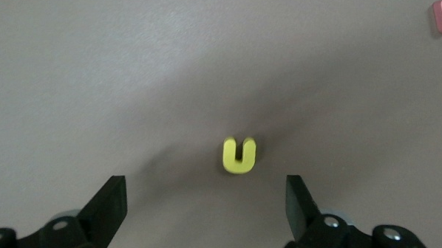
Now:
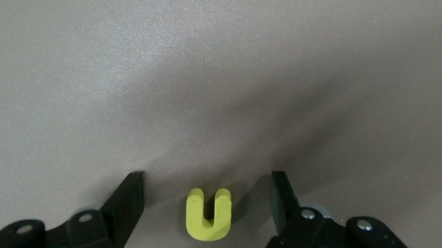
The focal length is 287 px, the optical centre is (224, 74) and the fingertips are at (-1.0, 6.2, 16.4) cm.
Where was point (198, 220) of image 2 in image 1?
[232, 158]
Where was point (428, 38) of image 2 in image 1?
[397, 36]
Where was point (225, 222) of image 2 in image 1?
[251, 160]
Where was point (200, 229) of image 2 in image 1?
[233, 164]
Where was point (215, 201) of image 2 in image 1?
[243, 145]
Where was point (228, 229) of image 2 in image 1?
[252, 165]
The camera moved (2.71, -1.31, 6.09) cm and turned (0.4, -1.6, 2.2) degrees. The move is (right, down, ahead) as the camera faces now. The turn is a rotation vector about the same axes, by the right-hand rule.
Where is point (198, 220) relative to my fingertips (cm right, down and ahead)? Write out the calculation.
Match in image 1: (232, 158)
Lens distortion: small
With the camera's turn undone = (232, 158) rotated by (-0.4, 1.6, -2.2) degrees = (243, 160)
Shift in y = 160 - 220 = -60 px
Pixels from centre = 160 - 74 = 86 px
Depth = (focal length × move down - pixels from centre × move ahead) / shift = (287 × (-1.31) - 86 × 6.09) / (-60) = (-375.97 - 523.74) / (-60) = -899.71 / (-60) = 15.0 cm
Right of the camera = (x - centre x) × depth / focal length = (198 - 224) × 15.0 / 287 = -1.4 cm
Down from the camera = (y - centre y) × depth / focal length = (220 - 74) × 15.0 / 287 = 7.6 cm
Offset = (right, down, depth) - fingertips = (-1.4, 7.6, 15.0) - (-1.0, 6.2, 16.4) = (-0.4, 1.4, -1.4) cm
Between the fingers? maybe
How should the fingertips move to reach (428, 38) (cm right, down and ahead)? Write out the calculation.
Match in image 1: (397, 36)
Lens distortion: small
With the camera's turn undone = (397, 36) rotated by (-0.4, 1.6, -2.2) degrees = (406, 31)
Shift in x = 406 - 428 = -22 px
Pixels from centre = 406 - 224 = 182 px
Depth = (focal length × move right - pixels from centre × move ahead) / shift = (287 × 2.71 - 182 × 6.09) / (-22) = (777.77 - 1108.38) / (-22) = -330.61 / (-22) = 15.0 cm
Right of the camera = (x - centre x) × depth / focal length = (428 - 224) × 15.0 / 287 = 10.7 cm
Down from the camera = (y - centre y) × depth / focal length = (38 - 74) × 15.0 / 287 = -1.9 cm
Offset = (right, down, depth) - fingertips = (10.7, -1.9, 15.0) - (-1.0, 6.2, 16.4) = (11.7, -8.1, -1.4) cm
Between the fingers? no
